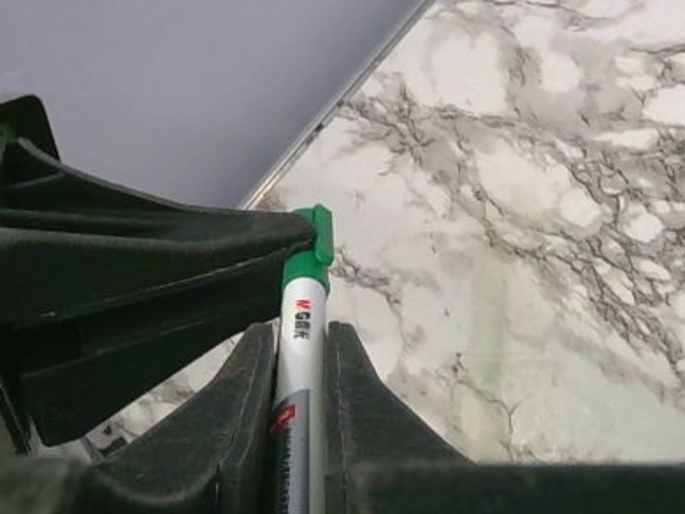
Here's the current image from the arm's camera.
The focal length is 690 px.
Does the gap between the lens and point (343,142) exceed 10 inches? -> yes
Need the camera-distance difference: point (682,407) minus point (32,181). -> roughly 7.3 inches
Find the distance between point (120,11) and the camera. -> roughly 20.6 inches
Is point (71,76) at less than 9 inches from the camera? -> no
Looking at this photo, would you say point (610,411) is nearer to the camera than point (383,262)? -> yes
